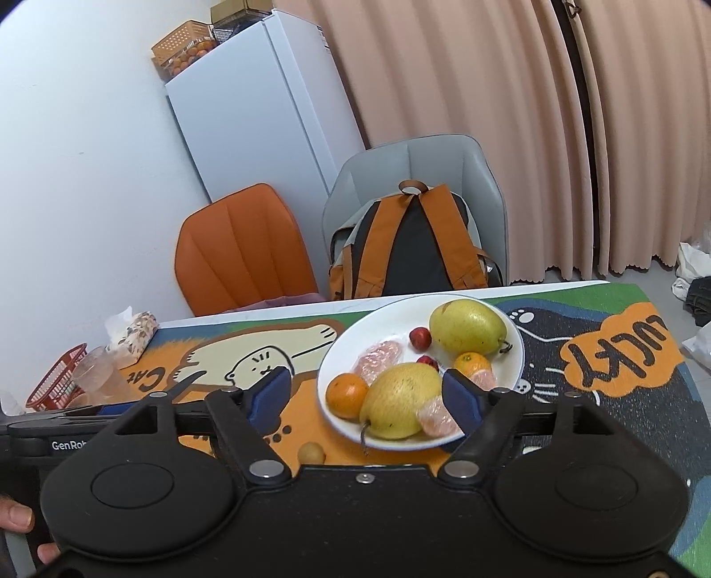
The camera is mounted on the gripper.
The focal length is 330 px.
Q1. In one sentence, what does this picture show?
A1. A black gripper is in front of a table with a cartoon-printed mat and a white plate holding several fruits.

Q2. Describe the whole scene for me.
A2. A plate of mixed fruit sits on a table covered with a colorful cartoon cat mat, with a black gripper in the foreground. Behind the table are an orange chair and a grey chair with a backpack on it. A tall white cabinet and pinkish-beige curtains fill the background.

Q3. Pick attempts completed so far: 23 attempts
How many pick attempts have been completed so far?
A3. 23 attempts

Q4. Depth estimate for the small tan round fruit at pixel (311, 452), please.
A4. Approx. 27.1cm.

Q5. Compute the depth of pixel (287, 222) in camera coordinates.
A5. Approx. 99.8cm.

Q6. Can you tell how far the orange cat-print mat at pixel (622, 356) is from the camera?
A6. Approx. 25.7cm.

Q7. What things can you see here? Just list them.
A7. Plate of fruit, printed mat, two chairs, backpack, tissue pack, red basket, plastic cup, tall white cabinet, curtains, black gripper

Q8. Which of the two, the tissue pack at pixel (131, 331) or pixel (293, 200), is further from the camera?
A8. Pixel (293, 200).

